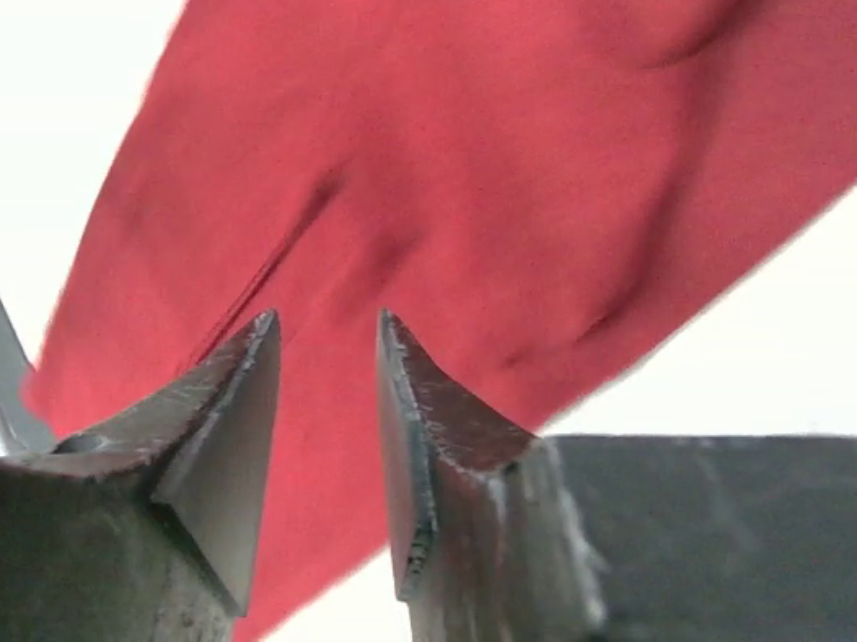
[INFO] end effector approach offset of the cloth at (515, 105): 70 millimetres
[INFO] sideways offset of the cloth from fingertips: 53 millimetres right
